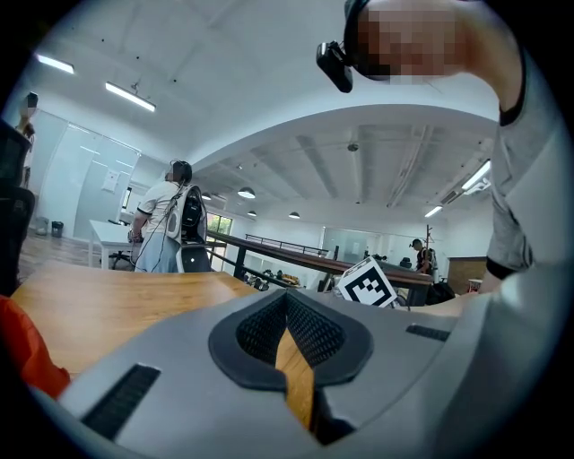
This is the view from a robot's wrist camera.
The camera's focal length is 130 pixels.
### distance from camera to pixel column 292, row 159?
Roughly 366 cm from the viewpoint.

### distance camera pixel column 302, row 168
401 cm.

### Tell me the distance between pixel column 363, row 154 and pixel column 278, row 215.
Approximately 467 cm.

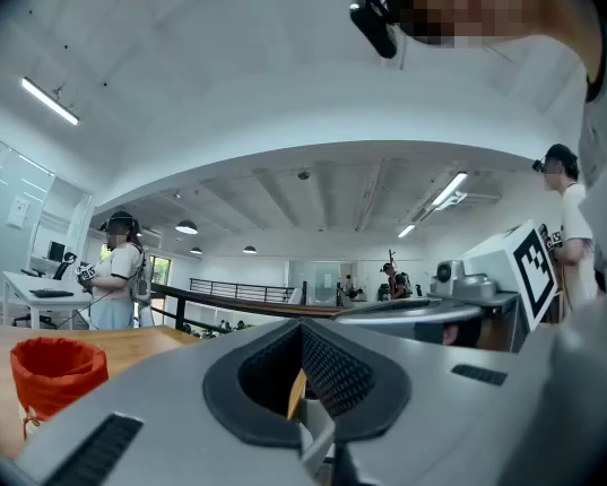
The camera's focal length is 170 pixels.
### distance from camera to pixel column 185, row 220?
Roughly 347 cm from the viewpoint.

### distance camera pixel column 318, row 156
129 cm.

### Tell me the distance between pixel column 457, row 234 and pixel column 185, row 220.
Approximately 769 cm.

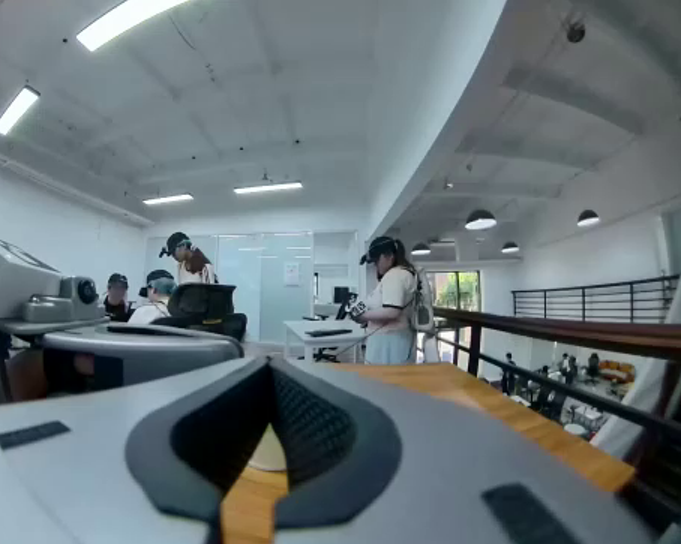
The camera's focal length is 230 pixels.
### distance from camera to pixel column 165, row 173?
Roughly 356 cm from the viewpoint.

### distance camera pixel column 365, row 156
386 cm.

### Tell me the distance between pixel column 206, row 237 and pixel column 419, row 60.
Approximately 498 cm.

